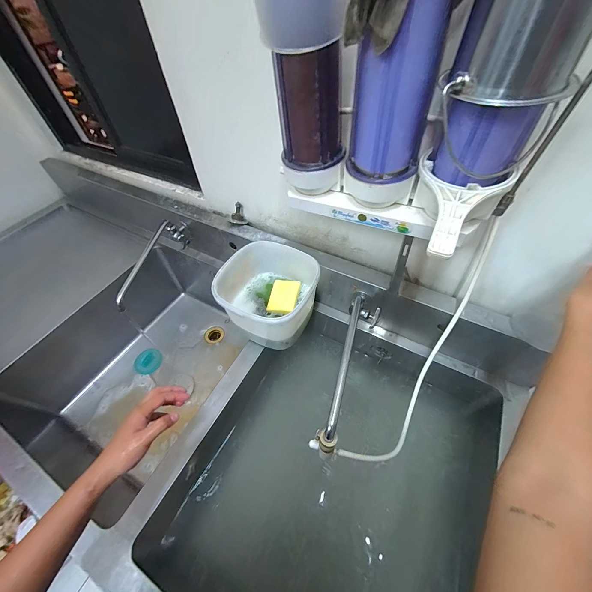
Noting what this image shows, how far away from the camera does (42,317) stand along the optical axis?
2.976 feet

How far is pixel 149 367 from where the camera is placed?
719 mm

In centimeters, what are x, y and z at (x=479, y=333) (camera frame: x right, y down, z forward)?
(39.6, 8.2, 56.9)

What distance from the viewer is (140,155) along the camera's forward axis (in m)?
0.957

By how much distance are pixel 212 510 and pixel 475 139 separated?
0.814 metres

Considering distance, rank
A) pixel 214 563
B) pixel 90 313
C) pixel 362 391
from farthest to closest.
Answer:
pixel 90 313 > pixel 362 391 > pixel 214 563

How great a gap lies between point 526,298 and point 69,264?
4.442 feet

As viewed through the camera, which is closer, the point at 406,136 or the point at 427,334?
the point at 406,136

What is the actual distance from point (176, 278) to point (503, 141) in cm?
107.2

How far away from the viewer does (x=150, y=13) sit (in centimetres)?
51.5

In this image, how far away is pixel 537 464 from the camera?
0.261 m

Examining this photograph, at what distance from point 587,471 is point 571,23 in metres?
0.403

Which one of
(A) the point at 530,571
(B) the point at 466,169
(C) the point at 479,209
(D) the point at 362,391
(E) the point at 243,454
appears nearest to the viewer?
(A) the point at 530,571

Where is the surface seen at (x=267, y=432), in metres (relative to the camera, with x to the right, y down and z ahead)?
(-0.074, 0.350, 0.678)

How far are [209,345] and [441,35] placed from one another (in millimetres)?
999

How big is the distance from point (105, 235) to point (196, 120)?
1.972 ft

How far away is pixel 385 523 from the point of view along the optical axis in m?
0.558

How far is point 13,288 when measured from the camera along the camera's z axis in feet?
2.870

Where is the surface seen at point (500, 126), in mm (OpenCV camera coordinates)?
(236, -196, 305)

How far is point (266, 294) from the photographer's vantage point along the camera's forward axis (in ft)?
2.335

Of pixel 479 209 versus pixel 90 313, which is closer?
pixel 479 209

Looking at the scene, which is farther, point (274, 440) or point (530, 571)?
point (274, 440)

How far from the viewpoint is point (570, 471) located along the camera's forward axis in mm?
246
